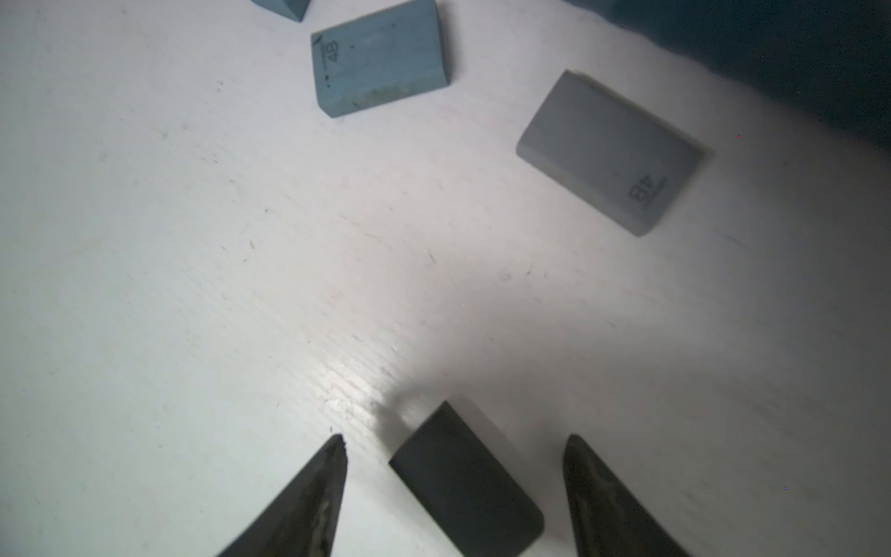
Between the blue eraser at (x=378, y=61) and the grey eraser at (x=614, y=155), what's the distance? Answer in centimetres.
Best guess: 8 centimetres.
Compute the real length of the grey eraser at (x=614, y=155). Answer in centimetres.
It measures roughly 4 centimetres.
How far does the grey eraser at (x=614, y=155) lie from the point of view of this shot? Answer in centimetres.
That's 9 centimetres.
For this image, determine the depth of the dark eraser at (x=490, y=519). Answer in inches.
That's 4 inches.
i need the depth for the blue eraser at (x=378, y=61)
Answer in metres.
0.10 metres from the camera.
